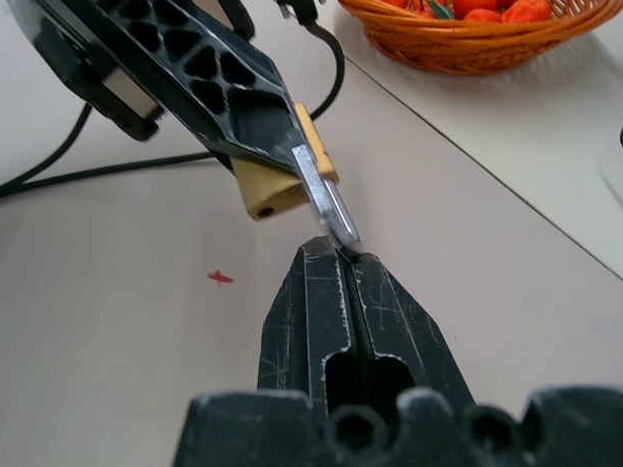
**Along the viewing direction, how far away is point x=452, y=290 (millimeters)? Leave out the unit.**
239

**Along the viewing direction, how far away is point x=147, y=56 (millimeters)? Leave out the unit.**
96

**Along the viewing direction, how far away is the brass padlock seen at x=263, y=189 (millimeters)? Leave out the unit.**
93

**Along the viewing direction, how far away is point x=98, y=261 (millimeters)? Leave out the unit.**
235

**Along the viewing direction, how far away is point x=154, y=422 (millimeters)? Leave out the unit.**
183

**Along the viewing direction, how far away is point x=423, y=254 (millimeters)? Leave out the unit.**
254

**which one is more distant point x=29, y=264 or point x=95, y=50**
point x=29, y=264

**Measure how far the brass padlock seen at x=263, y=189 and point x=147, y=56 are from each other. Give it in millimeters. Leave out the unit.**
44

